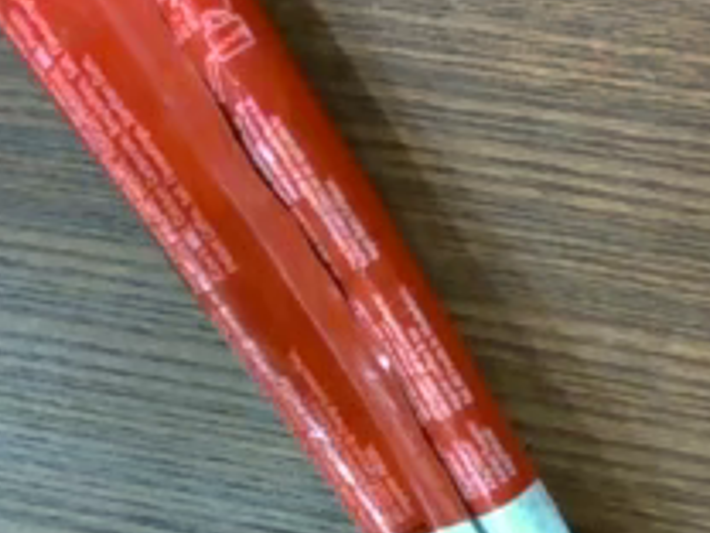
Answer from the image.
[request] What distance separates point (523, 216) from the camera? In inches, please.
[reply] 5.3 inches
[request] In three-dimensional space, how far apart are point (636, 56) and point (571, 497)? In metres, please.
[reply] 0.058 metres
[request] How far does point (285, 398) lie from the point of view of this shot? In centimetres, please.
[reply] 14.0 centimetres
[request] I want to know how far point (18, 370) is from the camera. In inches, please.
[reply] 6.5 inches
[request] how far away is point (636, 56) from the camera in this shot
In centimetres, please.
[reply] 12.5 centimetres
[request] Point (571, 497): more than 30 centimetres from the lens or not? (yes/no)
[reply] No
